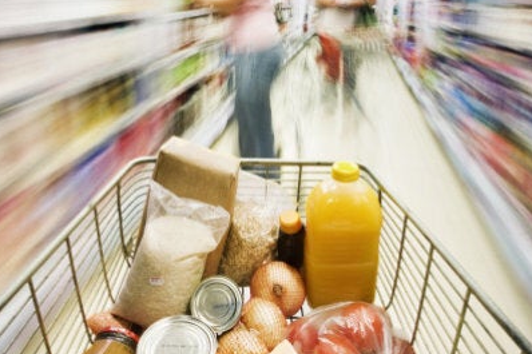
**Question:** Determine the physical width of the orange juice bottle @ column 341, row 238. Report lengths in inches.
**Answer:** about 4.2 inches

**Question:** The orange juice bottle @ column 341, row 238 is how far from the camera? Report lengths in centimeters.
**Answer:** about 73.5 centimeters

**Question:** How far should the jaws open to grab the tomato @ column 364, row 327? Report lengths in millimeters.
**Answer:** about 68 millimeters

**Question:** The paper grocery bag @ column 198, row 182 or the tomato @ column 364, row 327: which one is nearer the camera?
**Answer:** the tomato

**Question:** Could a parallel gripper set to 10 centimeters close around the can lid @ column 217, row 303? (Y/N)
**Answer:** Y

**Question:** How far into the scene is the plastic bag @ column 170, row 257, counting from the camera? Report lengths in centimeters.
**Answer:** about 67.0 centimeters

